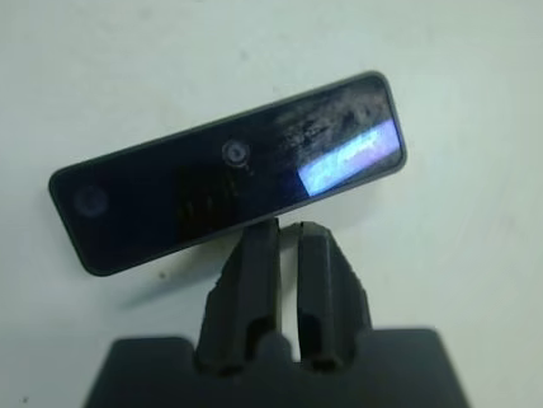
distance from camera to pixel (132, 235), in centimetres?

10.2 centimetres

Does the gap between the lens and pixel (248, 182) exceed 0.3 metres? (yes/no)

No

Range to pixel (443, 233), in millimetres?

128 millimetres

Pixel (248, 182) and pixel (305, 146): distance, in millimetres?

19 millimetres

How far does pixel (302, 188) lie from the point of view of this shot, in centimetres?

11.0 centimetres

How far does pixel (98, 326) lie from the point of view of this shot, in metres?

0.110 metres

